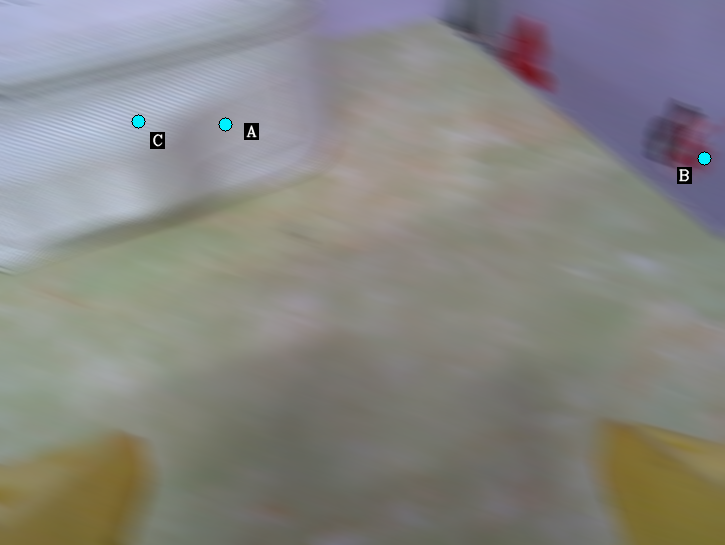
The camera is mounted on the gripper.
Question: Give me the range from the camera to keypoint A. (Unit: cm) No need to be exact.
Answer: Along the camera's viewing axis, keypoint A is 21 cm out.

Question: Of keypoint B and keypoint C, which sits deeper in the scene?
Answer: Between keypoint B and keypoint C, the object deeper in the scene is keypoint B.

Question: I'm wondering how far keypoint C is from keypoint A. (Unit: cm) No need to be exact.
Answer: Keypoint C lies at a distance from keypoint A of about 4 cm.

